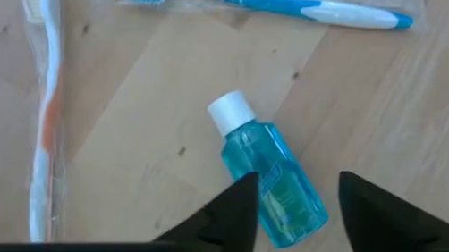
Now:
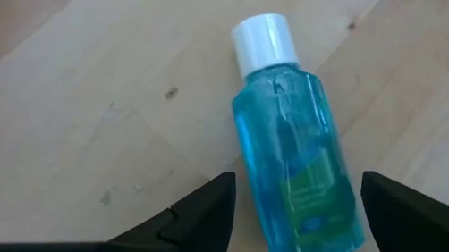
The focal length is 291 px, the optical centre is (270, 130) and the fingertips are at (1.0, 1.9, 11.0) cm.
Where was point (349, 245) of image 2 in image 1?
[317, 223]
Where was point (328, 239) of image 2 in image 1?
[303, 223]
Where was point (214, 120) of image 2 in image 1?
[213, 163]
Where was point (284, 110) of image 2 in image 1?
[255, 152]
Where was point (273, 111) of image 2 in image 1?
[247, 155]
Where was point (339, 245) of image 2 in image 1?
[311, 224]
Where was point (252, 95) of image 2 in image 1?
[232, 147]
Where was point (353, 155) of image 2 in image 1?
[310, 168]
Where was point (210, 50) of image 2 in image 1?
[200, 117]
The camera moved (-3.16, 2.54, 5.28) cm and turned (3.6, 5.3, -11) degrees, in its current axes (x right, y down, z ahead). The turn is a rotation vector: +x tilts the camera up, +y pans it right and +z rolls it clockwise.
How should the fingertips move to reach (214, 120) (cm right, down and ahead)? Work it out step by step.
In image 1: (213, 163)
Lens distortion: small
Corrected for the turn = (213, 163) rotated by (-3.6, -5.3, 11) degrees = (177, 168)
Shift in y = 168 - 120 = 48 px
Pixels from centre = 168 - 130 = 38 px
Depth = (focal length × move down - pixels from centre × move ahead) / shift = (291 × 2.54 - 38 × 5.28) / 48 = (739.14 - 200.64) / 48 = 538.5 / 48 = 11.2 cm
Right of the camera = (x - centre x) × depth / focal length = (214 - 270) × 11.2 / 291 = -2.2 cm
Down from the camera = (y - centre y) × depth / focal length = (120 - 130) × 11.2 / 291 = -0.4 cm
From the fingertips = (right, down, depth) - fingertips = (-2.2, -0.4, 11.2) - (1.0, 1.9, 11.0) = (-3.2, -2.3, 0.2) cm
If I closed now, would that point be between the fingertips? no
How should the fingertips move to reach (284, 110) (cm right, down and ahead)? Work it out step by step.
In image 1: (255, 152)
Lens distortion: small
Corrected for the turn = (255, 152) rotated by (-3.6, -5.3, 11) degrees = (222, 165)
Shift in x = 222 - 284 = -62 px
Pixels from centre = 222 - 270 = -48 px
Depth = (focal length × move right - pixels from centre × move ahead) / shift = (291 × (-3.16) - (-48) × 5.28) / (-62) = (-919.56 - (-253.44)) / (-62) = -666.12 / (-62) = 10.7 cm
Right of the camera = (x - centre x) × depth / focal length = (284 - 270) × 10.7 / 291 = 0.5 cm
Down from the camera = (y - centre y) × depth / focal length = (110 - 130) × 10.7 / 291 = -0.7 cm
From the fingertips = (right, down, depth) - fingertips = (0.5, -0.7, 10.7) - (1.0, 1.9, 11.0) = (-0.5, -2.6, -0.3) cm
If I closed now, would that point be between the fingertips? no
